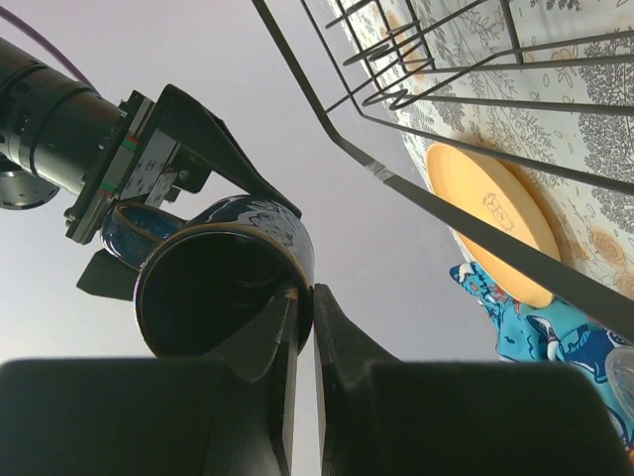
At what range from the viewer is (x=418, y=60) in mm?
358

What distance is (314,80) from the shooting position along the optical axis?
1.941 feet

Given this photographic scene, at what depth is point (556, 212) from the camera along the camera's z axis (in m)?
0.314

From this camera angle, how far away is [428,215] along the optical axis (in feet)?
2.147

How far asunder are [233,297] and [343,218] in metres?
0.467

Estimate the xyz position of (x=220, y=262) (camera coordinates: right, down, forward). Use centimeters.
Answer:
(-4.5, 1.1, 19.8)

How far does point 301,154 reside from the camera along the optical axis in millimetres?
618

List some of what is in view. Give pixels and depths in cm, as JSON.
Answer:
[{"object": "mug", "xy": [223, 288], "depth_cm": 19.4}]

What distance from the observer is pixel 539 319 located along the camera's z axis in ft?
1.204

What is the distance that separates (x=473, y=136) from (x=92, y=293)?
1.133 ft

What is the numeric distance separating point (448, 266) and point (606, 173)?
454 millimetres

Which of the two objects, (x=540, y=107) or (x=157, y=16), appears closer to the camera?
(x=540, y=107)

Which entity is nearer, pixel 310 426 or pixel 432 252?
pixel 432 252

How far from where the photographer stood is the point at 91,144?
0.200 meters

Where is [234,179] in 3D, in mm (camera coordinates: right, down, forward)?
(-36, -30, 187)

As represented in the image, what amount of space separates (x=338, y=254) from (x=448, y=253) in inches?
7.56

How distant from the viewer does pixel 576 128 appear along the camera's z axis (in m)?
0.239

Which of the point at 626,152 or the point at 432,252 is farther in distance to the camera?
the point at 432,252
